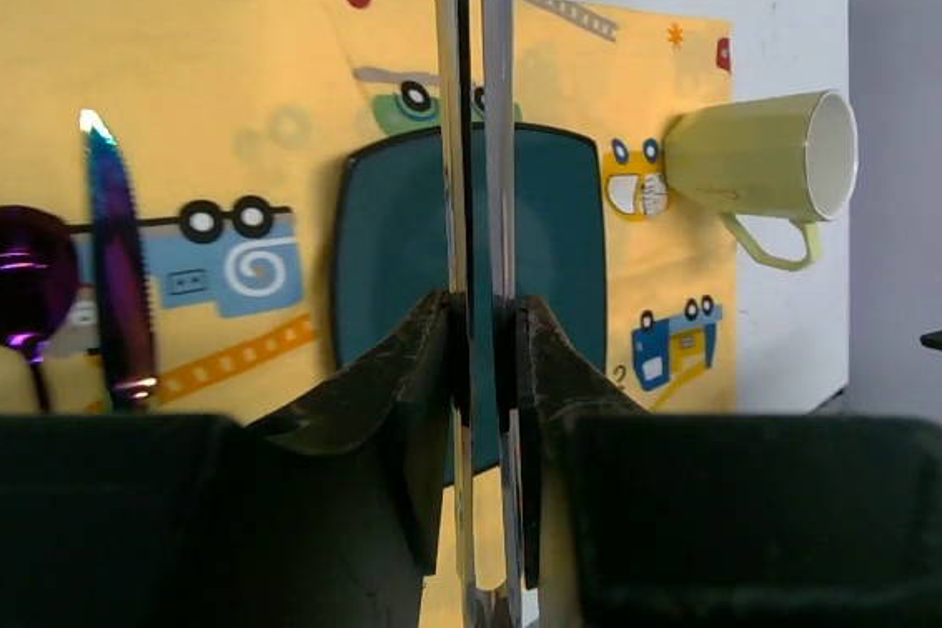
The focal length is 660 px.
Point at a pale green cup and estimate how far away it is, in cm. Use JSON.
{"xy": [776, 157], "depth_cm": 40.9}
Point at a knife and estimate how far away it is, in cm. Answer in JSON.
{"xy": [125, 323], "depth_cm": 25.2}
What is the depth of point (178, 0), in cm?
25.8
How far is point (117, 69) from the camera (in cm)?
24.5
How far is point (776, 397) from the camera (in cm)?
63.1
